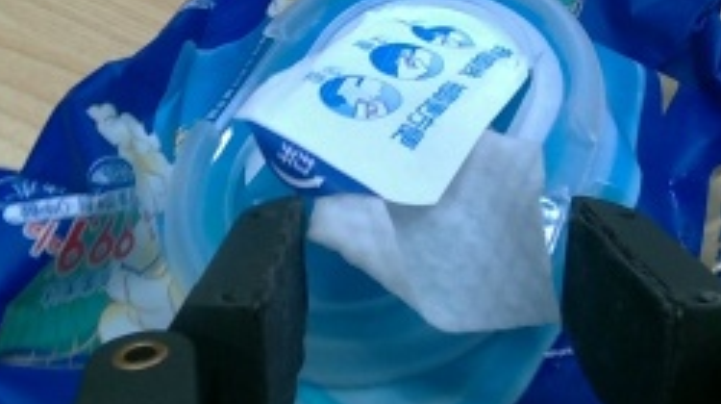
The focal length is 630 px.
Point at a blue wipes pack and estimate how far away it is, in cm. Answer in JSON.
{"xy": [448, 62], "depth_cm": 13.4}
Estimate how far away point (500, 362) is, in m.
0.117
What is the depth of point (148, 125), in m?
0.154
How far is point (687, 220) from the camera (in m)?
0.153
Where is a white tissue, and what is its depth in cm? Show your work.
Pixel: (457, 252)
Endpoints: (334, 249), (540, 226)
Span in the image = √((540 - 334)² + (249 - 226)²) = 207 px
Physical span ≈ 3.7 cm
Distance from the camera = focal length · physical span / span in the image = 630 · 3.7 / 207 = 11.3 cm
